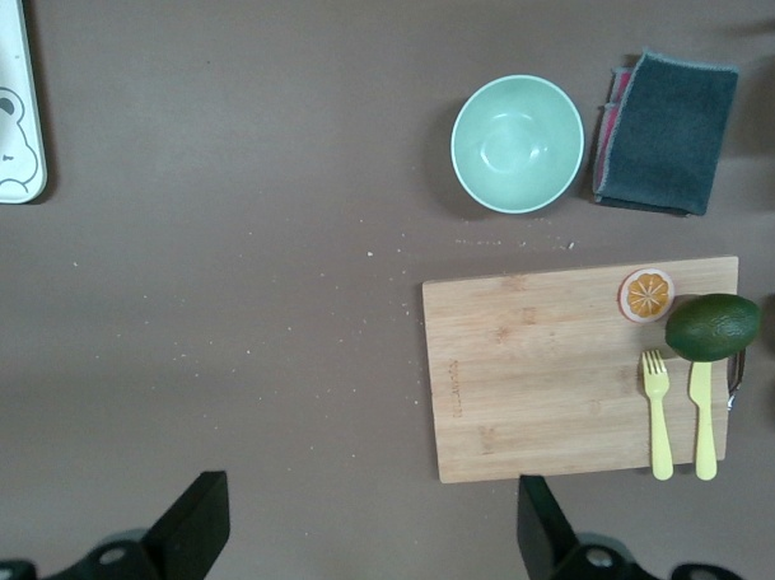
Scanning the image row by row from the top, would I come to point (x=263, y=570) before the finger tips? No
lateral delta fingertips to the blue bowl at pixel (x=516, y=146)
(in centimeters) 11.7 cm right
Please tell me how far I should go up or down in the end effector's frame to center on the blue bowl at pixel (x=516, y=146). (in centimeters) 17.9 cm up
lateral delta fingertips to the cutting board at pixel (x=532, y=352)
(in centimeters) 14.5 cm right
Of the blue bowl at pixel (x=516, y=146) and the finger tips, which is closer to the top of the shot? The blue bowl at pixel (x=516, y=146)
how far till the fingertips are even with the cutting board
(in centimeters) About 36.3 cm
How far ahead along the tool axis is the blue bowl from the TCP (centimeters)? About 34.0 cm
